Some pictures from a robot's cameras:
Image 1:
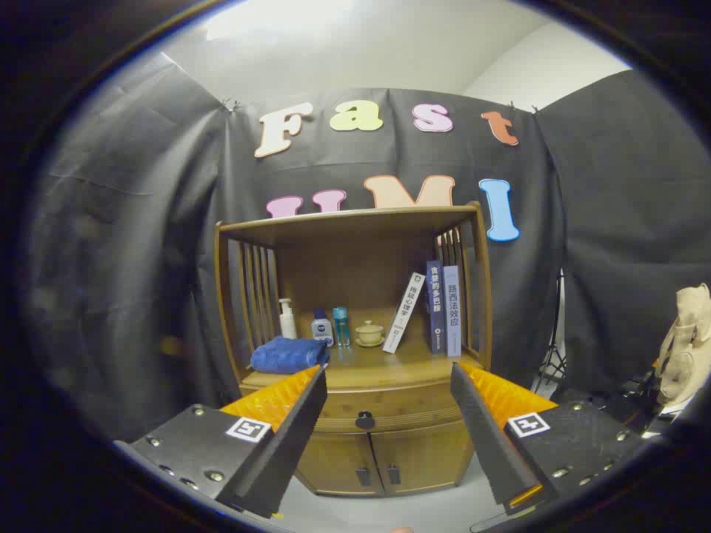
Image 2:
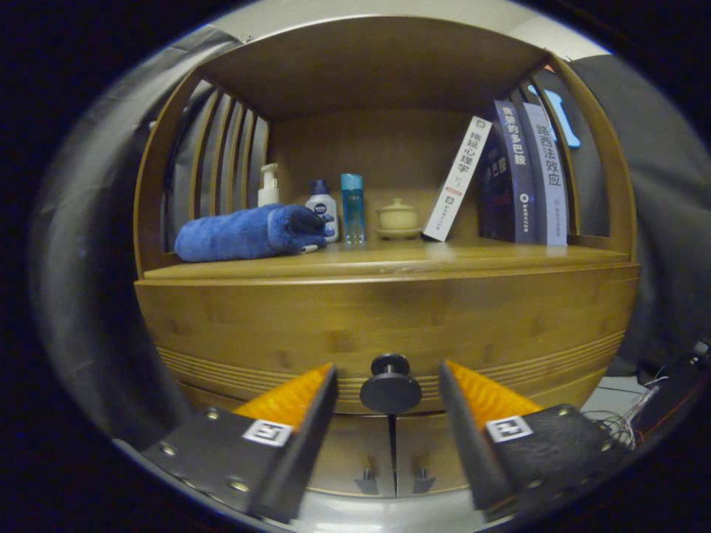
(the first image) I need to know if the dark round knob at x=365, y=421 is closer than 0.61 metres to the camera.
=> yes
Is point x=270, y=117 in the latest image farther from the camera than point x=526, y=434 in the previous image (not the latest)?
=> yes
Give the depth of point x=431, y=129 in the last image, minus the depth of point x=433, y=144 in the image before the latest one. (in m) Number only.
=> -0.459
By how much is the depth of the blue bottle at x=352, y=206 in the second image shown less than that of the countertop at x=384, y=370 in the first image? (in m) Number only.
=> 0.073
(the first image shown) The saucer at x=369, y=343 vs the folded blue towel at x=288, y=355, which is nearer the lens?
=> folded blue towel
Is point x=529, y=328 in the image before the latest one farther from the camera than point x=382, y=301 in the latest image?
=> yes
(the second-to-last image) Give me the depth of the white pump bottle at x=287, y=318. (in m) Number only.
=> 0.687
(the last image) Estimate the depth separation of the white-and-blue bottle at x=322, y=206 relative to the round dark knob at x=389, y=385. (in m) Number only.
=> 0.326
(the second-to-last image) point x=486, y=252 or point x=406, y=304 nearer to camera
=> point x=486, y=252
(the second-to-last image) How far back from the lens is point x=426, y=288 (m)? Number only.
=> 0.600
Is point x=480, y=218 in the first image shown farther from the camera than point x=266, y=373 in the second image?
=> yes
